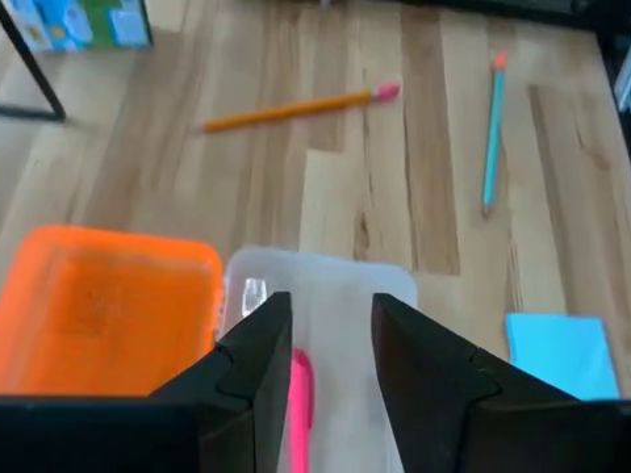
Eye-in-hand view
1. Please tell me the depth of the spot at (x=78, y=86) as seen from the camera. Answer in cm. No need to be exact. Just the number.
37
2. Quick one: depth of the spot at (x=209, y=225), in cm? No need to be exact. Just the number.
33
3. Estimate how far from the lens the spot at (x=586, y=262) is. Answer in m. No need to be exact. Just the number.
0.37
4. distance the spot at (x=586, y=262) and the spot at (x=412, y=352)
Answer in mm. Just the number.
361
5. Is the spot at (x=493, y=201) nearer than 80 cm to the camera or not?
Yes
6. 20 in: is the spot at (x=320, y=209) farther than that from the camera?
No
